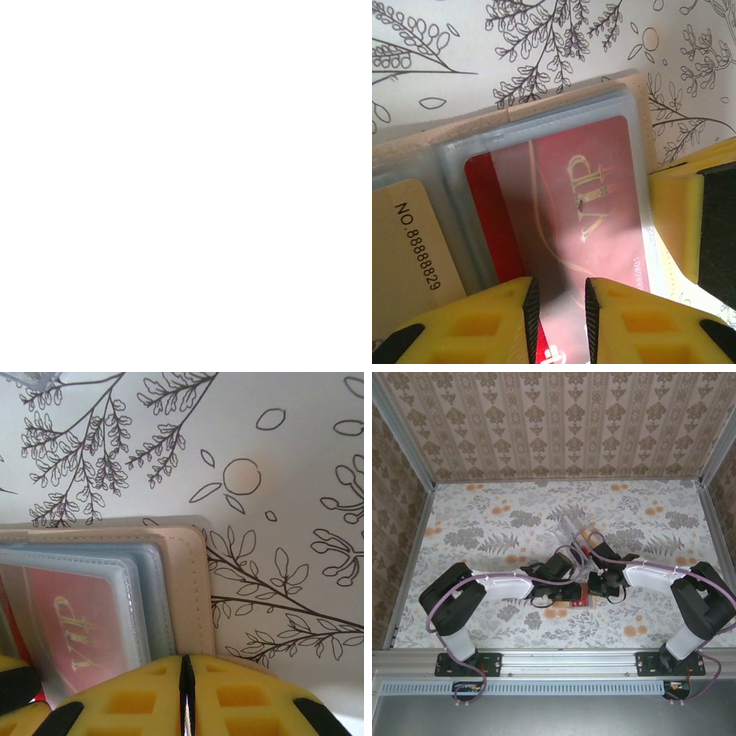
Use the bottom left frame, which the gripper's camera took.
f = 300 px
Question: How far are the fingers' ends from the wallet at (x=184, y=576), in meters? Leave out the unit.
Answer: 0.032

